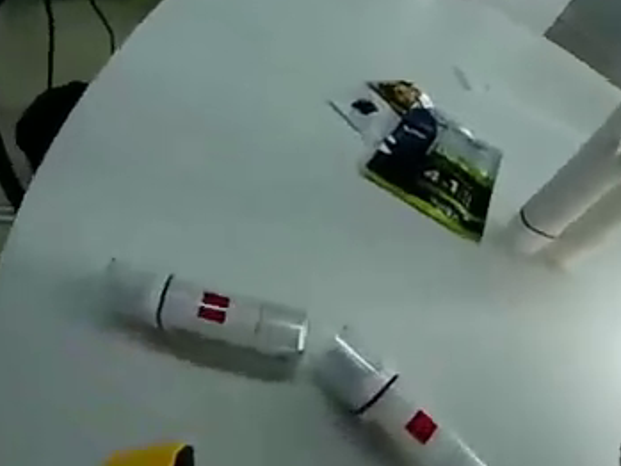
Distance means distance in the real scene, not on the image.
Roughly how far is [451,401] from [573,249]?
0.200m

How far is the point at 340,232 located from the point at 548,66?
2.581ft

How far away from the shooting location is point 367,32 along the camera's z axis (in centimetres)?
48.7

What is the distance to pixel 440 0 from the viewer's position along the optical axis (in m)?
0.714

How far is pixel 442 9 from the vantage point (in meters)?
0.668

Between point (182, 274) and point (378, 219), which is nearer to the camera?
point (182, 274)

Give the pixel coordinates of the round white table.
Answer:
(193, 84)

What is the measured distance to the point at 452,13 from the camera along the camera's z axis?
26.72 inches

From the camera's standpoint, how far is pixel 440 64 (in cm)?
48.6

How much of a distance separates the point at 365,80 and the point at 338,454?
37.3cm

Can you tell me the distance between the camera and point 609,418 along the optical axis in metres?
0.223

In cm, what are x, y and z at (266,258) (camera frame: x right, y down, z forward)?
(-3.0, 1.7, 25.0)

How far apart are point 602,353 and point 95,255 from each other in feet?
1.429

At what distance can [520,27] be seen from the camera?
841 millimetres

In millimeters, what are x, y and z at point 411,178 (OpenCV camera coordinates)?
(88, -49, 324)

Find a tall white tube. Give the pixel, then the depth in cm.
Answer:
[582,175], 22.8 cm

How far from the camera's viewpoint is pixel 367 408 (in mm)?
184

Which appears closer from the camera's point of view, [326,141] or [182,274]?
[182,274]

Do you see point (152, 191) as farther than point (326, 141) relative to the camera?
No

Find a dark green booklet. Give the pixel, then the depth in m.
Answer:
(435, 159), 0.345 m
